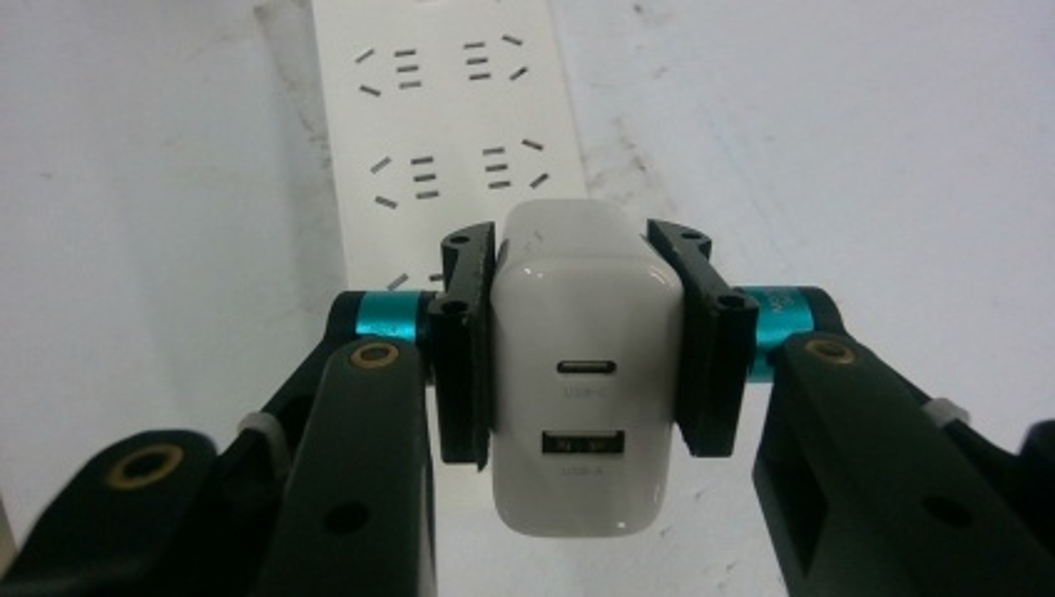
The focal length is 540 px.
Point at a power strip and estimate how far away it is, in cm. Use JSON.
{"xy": [449, 108], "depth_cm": 19.3}
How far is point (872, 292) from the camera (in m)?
0.225
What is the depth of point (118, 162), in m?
0.208
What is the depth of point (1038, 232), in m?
0.235
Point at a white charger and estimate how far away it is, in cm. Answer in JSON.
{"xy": [588, 289], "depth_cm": 8.6}
